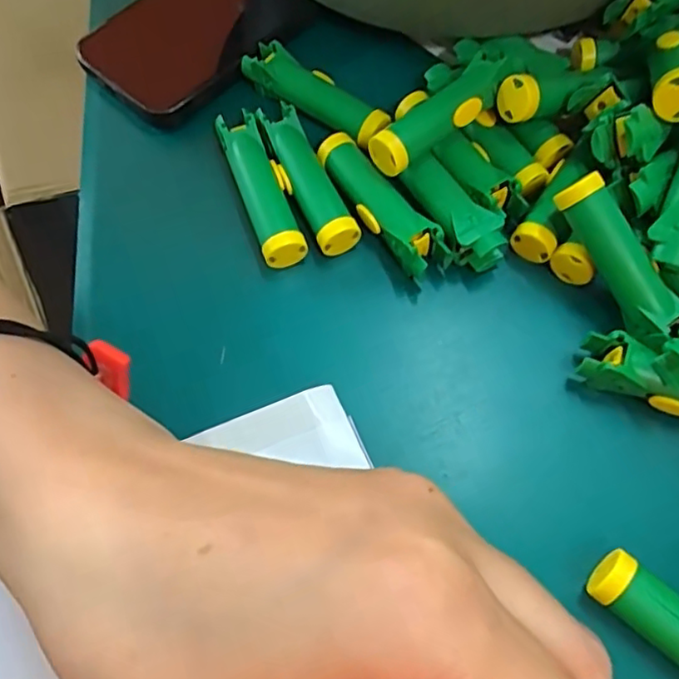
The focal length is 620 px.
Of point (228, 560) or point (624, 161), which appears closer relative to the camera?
point (228, 560)

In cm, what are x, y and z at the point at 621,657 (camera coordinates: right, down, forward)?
(10.0, 11.3, 21.9)

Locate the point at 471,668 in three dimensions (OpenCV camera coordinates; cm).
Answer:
(2.2, 5.5, 10.2)

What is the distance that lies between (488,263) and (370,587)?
19.8 centimetres

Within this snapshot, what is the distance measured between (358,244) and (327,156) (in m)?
0.05

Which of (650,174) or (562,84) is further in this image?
(562,84)

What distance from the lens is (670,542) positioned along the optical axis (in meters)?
0.25

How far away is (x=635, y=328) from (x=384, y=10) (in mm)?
194

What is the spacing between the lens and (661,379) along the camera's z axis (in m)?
0.24

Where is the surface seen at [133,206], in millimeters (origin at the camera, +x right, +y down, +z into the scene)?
(-98, -63, 294)

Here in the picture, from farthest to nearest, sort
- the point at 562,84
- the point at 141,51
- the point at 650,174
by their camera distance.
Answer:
the point at 141,51 → the point at 562,84 → the point at 650,174

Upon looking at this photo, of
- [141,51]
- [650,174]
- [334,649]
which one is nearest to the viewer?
[334,649]

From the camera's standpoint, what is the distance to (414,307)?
0.28 metres

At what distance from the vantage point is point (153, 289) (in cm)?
28.2

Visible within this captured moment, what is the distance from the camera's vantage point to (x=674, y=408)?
0.24m

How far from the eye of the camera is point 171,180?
0.978ft

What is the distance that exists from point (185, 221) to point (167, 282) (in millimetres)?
31

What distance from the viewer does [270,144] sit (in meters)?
0.29

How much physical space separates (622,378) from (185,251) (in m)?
0.20

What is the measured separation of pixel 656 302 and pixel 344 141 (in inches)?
6.02

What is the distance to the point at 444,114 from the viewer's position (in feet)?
0.89

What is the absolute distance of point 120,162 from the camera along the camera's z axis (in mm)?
304

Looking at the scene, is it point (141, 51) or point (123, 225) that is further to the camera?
point (141, 51)
